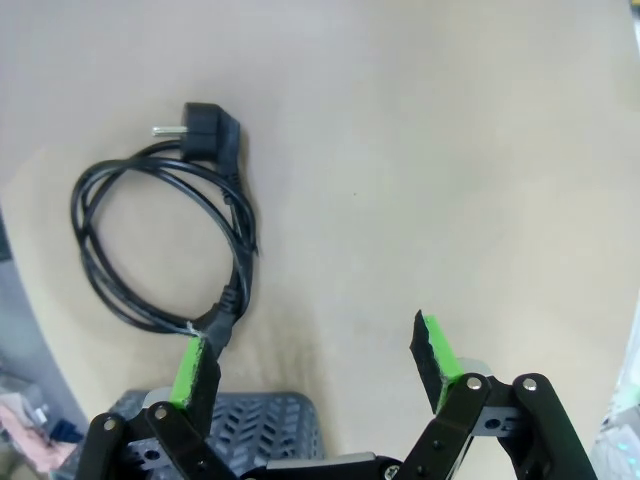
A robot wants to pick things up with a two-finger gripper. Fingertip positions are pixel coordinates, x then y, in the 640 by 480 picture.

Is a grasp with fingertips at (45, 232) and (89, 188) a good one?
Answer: No

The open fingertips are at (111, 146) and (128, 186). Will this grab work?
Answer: Yes

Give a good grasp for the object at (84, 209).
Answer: [[108, 145], [129, 189]]

